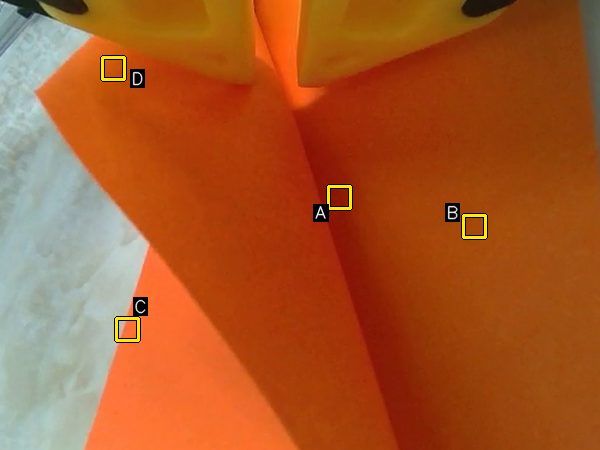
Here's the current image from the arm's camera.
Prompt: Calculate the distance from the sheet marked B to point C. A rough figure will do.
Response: Around 87 mm.

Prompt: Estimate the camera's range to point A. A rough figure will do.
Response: Around 83 mm.

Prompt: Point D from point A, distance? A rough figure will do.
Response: Around 55 mm.

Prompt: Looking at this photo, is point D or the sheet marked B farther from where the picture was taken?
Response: Point D.

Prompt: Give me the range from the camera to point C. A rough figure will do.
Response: Around 115 mm.

